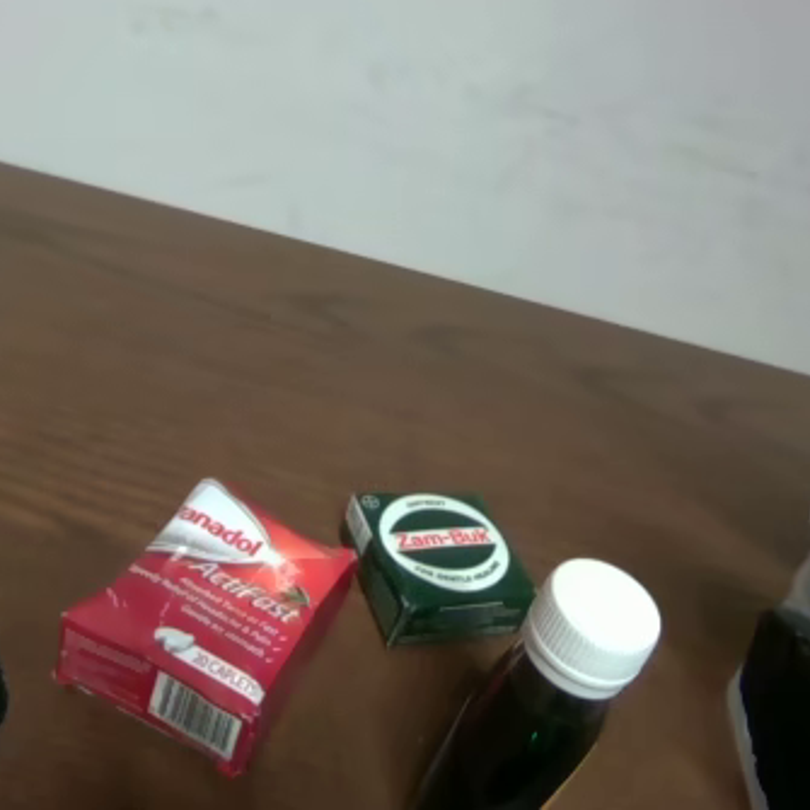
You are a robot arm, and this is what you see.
Q1. How wide is the white cap, for grasping purposes?
[A] 5.1 cm
[B] 2.9 cm
[C] 8.9 cm
A1. B

Q2. Would you mind estimating how wide the red Panadol box is?
[A] 4.2 cm
[B] 16.1 cm
[C] 6.6 cm
[D] 10.3 cm
A2. C

Q3. Report the depth value at the white cap.
[A] 19.2 cm
[B] 10.0 cm
[C] 36.6 cm
A3. A

Q4. how far between the dark bottle at (523, 736) and the white cap at (593, 620)
[A] 4.0 cm
[B] 7.2 cm
[C] 12.8 cm
[D] 2.3 cm
A4. A

Q5. Which one is farther, camera-wise: the dark bottle or the red Panadol box?
[A] the red Panadol box
[B] the dark bottle
A5. A

